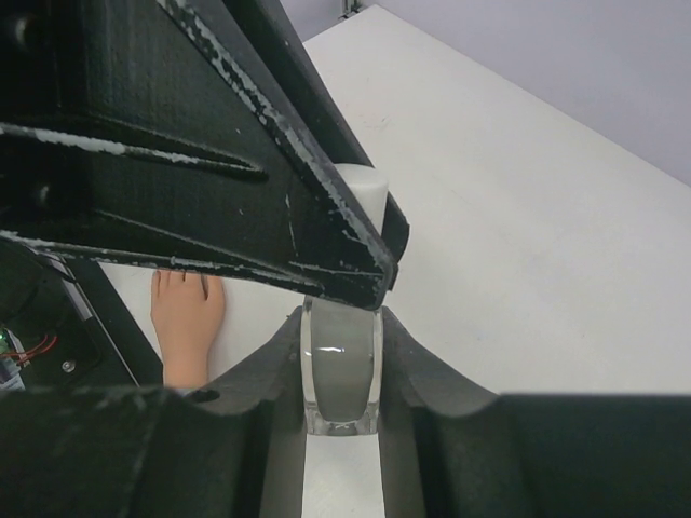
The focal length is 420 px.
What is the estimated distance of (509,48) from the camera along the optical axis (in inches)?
27.57

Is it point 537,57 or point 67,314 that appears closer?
point 67,314

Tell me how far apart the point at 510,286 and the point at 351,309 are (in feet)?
1.565

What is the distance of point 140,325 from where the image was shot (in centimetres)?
52.5

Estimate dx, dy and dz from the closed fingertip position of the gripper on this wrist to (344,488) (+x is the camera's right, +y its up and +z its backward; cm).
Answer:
(0.0, -21.1, -27.7)

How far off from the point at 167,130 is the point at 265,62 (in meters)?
0.028

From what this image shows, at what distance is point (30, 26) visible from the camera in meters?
0.079

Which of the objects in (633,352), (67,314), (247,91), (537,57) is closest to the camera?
(247,91)

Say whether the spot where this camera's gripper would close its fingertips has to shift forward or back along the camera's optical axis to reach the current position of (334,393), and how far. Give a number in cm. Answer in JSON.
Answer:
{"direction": "back", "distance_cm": 4.3}

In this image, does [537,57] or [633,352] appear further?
[537,57]

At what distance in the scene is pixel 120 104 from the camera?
0.285 ft

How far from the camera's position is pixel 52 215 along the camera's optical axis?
0.306 feet

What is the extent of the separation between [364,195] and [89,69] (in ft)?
0.206

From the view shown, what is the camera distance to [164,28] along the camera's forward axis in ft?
0.258

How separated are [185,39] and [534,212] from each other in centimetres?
59.4

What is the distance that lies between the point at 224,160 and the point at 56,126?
0.034 m

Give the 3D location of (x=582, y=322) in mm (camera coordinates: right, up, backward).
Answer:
(287, -70, -509)

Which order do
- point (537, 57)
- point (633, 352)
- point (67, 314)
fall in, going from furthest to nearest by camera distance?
point (537, 57) > point (67, 314) > point (633, 352)

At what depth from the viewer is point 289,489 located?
3.56 inches

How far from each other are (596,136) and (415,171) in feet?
0.985

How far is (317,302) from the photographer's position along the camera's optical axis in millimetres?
110

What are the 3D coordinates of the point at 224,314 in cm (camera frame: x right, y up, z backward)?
(-15.0, -6.2, -51.6)

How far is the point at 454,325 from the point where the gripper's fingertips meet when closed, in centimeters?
39.0

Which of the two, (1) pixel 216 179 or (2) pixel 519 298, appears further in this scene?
(2) pixel 519 298

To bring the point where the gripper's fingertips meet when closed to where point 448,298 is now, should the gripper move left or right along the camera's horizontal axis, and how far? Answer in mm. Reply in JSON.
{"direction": "right", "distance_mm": 129}

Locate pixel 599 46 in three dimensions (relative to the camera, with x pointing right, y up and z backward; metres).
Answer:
(0.359, 0.308, -0.591)

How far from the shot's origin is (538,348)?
1.621 ft
